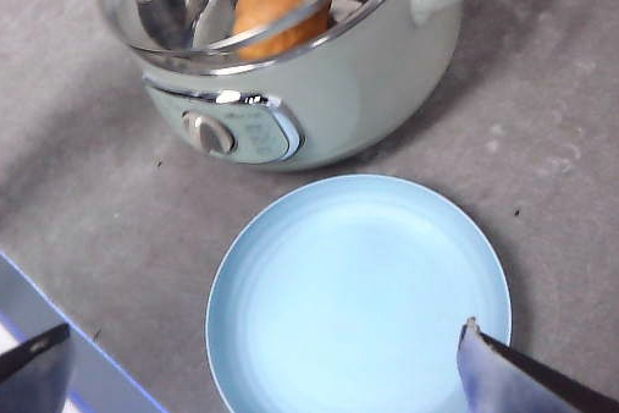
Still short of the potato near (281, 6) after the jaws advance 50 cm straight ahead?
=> no
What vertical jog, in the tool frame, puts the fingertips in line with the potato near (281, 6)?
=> 8.0 cm up
